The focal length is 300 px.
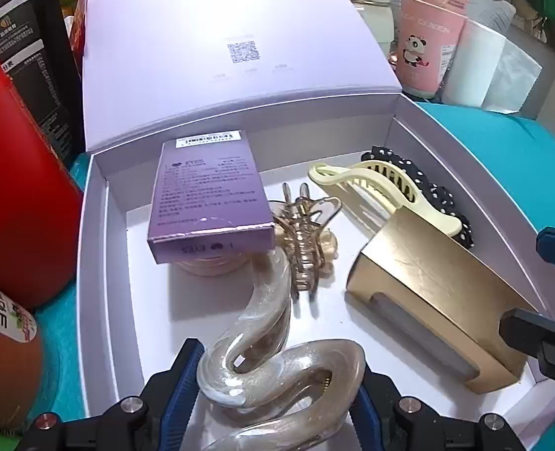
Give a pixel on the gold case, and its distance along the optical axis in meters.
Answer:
(440, 293), 0.117 meters

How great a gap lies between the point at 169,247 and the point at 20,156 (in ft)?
0.345

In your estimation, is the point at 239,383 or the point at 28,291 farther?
the point at 28,291

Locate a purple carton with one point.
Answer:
(210, 200)

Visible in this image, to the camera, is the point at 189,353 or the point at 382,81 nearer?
the point at 189,353

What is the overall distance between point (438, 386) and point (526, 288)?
0.080m

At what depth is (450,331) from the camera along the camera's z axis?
0.367 ft

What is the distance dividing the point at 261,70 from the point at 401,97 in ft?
0.343

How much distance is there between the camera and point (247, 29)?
0.185 m

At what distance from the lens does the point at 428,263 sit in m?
0.126

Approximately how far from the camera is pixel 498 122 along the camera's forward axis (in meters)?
0.296

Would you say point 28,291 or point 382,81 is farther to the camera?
point 382,81

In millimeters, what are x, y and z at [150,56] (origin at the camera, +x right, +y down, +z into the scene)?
(-84, -118, 170)

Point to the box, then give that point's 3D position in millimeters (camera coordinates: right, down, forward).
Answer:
[91, 279], at (-81, 21, 113)

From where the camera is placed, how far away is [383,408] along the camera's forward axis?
0.235 feet

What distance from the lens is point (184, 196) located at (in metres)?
0.127

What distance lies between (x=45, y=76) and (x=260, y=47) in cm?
17.1

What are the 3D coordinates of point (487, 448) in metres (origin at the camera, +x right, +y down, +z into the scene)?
(0.055, 0.054, 0.047)

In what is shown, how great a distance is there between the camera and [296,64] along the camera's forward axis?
0.611 ft

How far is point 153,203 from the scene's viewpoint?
12.3cm
